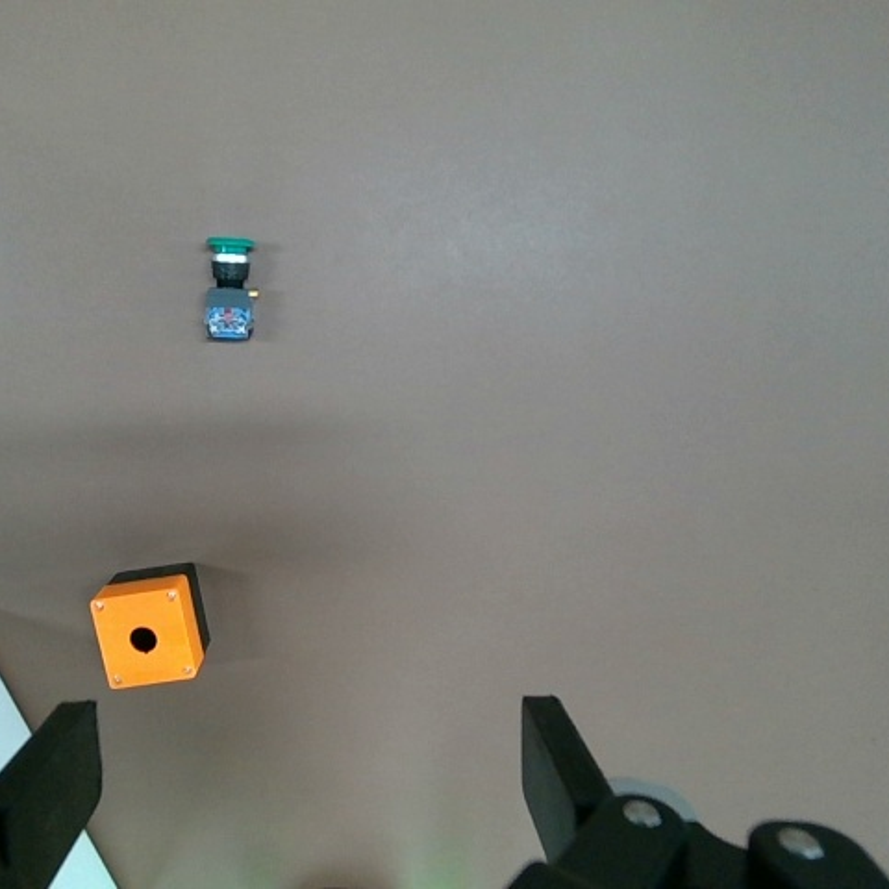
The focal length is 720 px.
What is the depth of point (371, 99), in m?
0.556
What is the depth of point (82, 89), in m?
0.553
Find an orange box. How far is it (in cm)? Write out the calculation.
Location: (150, 615)
Opposite edges: (98, 637), (205, 615)
Span in the image = √((205 - 98)² + (637 - 615)²) = 109 px
True span ≈ 8.7 cm
Depth = focal length · true span / span in the image = 720 · 8.7 / 109 = 57.5 cm
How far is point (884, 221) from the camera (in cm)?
57.5
